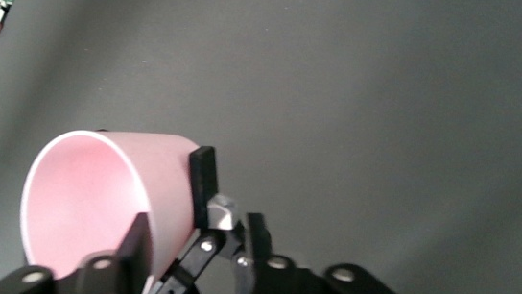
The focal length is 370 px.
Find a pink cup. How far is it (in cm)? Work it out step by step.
Pixel: (90, 183)
Endpoints: (21, 203), (192, 213)
Span in pixels = √((192 − 21)² + (213 − 203)²) = 171 px
Physical span ≈ 8.3 cm
Depth = focal length × physical span / span in pixels = 370 × 8.3 / 171 = 18.0 cm
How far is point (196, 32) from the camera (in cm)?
58.7
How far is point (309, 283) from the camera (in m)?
0.112
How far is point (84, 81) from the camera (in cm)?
65.5
